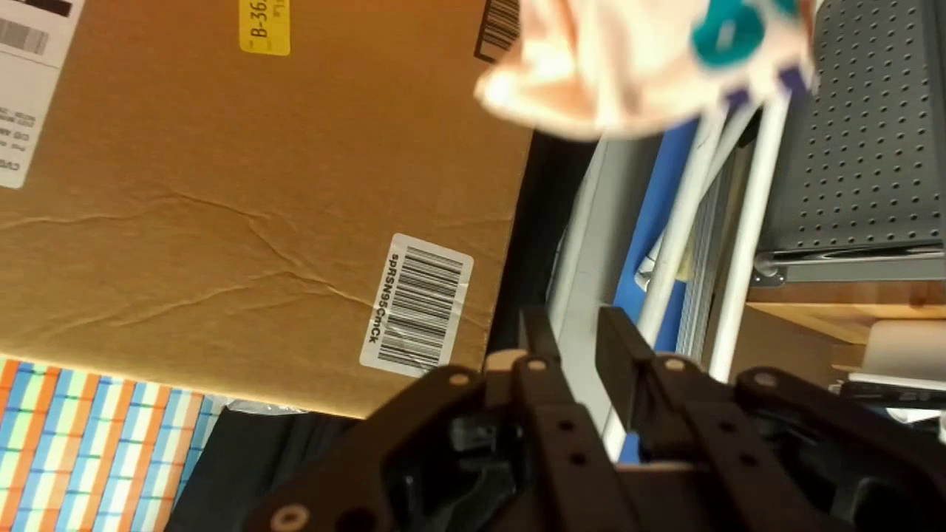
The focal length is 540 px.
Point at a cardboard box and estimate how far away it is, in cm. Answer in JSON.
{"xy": [238, 168], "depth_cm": 28.2}
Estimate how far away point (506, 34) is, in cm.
34.1
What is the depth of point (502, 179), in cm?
33.6
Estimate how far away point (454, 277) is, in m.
0.319
